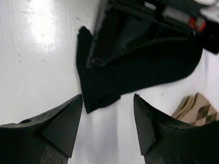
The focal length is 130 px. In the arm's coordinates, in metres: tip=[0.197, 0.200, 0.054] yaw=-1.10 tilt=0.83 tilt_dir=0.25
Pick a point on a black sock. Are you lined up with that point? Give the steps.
Black sock: at (136, 75)
Spot straight below the gripper: (101, 92)
Error right in the picture ≈ 0.054 m
Error up in the picture ≈ 0.024 m
Picture right, in the arm's axes = (cos(yaw), sin(yaw)) = (cos(-1.10), sin(-1.10)) = (0.454, -0.891)
Picture up, in the arm's axes = (-sin(yaw), cos(yaw)) = (0.891, 0.454)
Move = error right × picture right + error up × picture up = 0.054 × (0.454, -0.891) + 0.024 × (0.891, 0.454) = (0.046, -0.037) m
Target = tip + move = (0.197, 0.200) + (0.046, -0.037) = (0.243, 0.163) m
Length of the move = √(0.046² + (-0.037)²) = 0.059 m
Lined up (within 0.02 m)? 0.059 ≥ 0.02, so no
